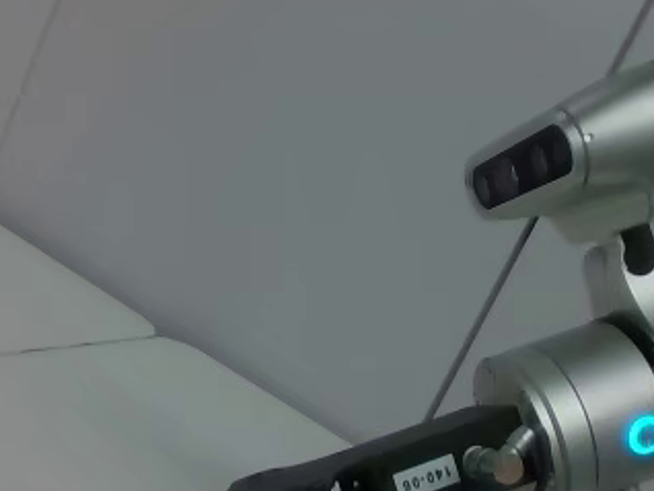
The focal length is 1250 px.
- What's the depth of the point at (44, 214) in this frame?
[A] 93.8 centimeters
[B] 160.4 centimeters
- A
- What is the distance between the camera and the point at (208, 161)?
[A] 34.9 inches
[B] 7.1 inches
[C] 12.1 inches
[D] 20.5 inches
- A
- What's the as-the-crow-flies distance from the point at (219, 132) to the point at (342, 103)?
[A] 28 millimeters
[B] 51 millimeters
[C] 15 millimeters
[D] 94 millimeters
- D
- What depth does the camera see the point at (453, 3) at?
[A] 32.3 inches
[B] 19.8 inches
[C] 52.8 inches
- A
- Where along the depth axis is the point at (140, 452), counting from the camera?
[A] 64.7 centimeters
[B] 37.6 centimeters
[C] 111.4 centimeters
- A
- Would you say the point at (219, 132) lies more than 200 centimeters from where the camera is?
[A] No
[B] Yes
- A
